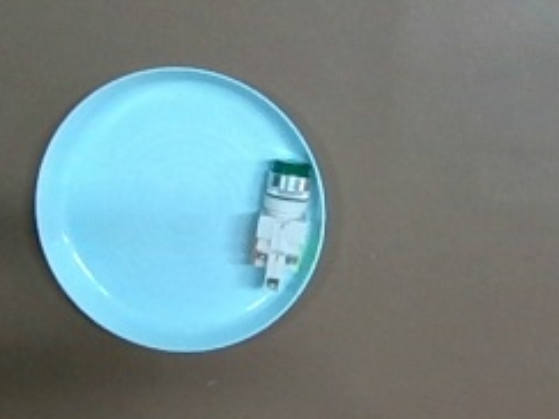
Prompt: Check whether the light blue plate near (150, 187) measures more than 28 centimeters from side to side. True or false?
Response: false

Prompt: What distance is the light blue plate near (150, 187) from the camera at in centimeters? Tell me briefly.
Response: About 58.2 centimeters.

